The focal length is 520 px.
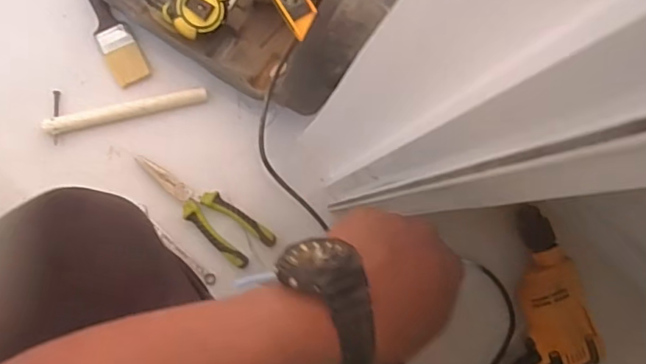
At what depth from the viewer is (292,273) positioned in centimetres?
26.0

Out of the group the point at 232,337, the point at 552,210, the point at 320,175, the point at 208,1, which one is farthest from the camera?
the point at 552,210

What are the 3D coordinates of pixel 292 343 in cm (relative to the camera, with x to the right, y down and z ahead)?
(-1.5, 7.7, 24.9)

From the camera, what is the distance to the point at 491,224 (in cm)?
79.4

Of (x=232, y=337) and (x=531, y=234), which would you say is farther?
(x=531, y=234)

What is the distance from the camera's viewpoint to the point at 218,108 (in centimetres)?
71.1

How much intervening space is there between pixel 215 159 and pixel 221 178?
0.028 meters

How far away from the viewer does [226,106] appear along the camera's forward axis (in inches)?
28.01

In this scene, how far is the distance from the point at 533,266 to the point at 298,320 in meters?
0.582

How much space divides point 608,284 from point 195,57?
0.685 metres

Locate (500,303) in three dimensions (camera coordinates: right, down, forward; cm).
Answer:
(25.8, 17.8, 77.4)

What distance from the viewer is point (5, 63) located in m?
0.662

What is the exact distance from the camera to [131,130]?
0.686 meters

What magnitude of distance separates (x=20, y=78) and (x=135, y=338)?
558 millimetres

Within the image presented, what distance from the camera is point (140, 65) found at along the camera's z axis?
68.4 cm

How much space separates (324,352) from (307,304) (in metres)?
0.024

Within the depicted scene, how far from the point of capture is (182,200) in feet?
2.194

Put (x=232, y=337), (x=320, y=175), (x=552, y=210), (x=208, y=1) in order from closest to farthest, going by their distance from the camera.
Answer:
1. (x=232, y=337)
2. (x=208, y=1)
3. (x=320, y=175)
4. (x=552, y=210)

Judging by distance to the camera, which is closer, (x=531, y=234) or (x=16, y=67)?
(x=16, y=67)

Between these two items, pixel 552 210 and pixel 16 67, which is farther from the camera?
pixel 552 210

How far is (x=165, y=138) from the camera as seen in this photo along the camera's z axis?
69.7 cm

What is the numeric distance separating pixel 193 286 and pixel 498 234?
54.4 cm

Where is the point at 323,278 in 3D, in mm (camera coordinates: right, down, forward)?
(0, 47, 255)
